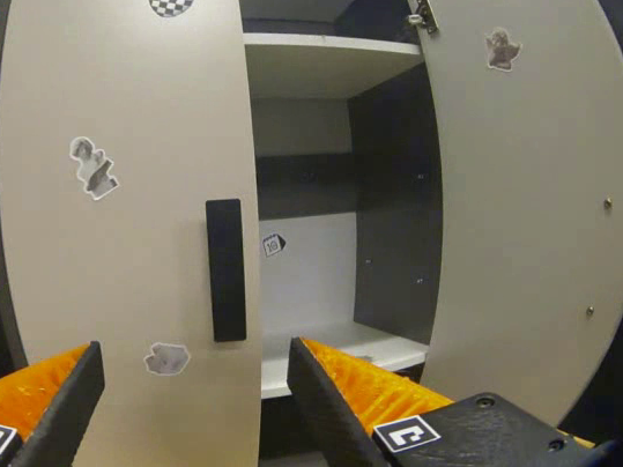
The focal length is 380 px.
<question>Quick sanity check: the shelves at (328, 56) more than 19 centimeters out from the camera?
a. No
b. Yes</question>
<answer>b.</answer>
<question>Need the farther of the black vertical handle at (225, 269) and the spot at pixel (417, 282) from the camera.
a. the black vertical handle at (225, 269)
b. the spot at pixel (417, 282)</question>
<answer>b.</answer>
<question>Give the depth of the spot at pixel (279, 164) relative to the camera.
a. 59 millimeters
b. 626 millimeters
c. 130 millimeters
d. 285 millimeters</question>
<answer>b.</answer>
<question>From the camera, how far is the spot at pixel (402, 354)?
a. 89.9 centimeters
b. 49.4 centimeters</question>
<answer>b.</answer>
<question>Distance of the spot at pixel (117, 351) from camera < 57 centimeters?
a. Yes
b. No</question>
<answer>a.</answer>
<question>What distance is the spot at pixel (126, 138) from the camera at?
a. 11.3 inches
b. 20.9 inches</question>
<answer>a.</answer>
